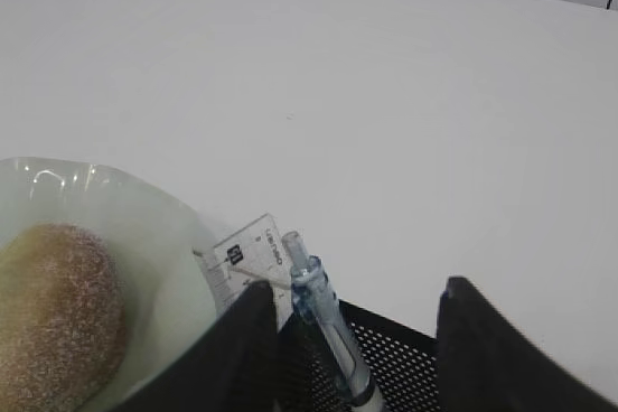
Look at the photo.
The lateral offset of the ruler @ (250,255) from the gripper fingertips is 0.031 metres to the left.
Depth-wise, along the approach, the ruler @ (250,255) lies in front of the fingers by 0.043 metres.
